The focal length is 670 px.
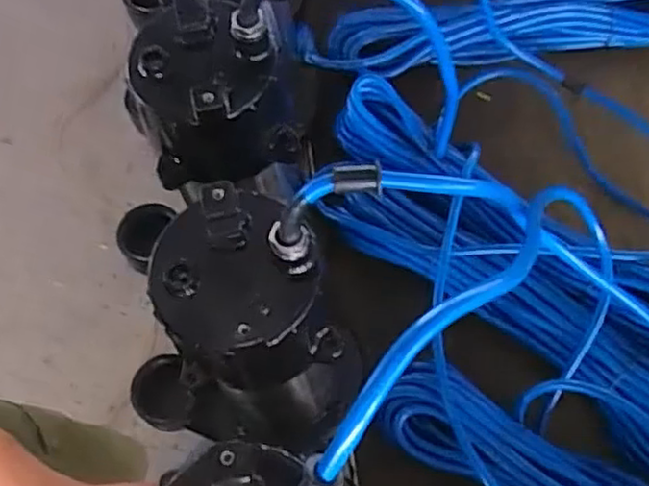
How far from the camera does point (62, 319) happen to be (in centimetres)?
146.8

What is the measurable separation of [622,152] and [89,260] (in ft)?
3.977

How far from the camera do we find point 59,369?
4.650 ft

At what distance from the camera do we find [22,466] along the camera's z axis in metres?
0.422

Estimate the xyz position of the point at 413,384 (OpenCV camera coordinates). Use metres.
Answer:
(0.066, 0.106, 0.488)

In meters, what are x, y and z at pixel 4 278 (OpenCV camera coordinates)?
(-0.716, 0.083, 1.527)

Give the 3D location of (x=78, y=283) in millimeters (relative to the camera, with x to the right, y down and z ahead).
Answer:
(-542, 95, 1500)

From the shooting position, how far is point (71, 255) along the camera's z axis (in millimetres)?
1533

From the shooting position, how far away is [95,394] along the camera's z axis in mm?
1387

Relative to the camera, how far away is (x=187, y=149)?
15.92 inches

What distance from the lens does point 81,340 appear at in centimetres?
144.1

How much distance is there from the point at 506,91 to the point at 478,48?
0.173 feet

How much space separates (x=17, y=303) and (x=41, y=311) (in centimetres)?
6.4

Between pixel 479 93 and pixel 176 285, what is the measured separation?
427 mm

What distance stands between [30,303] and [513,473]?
1.295 m

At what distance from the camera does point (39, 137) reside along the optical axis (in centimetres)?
166.6

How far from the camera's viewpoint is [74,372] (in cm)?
140.9
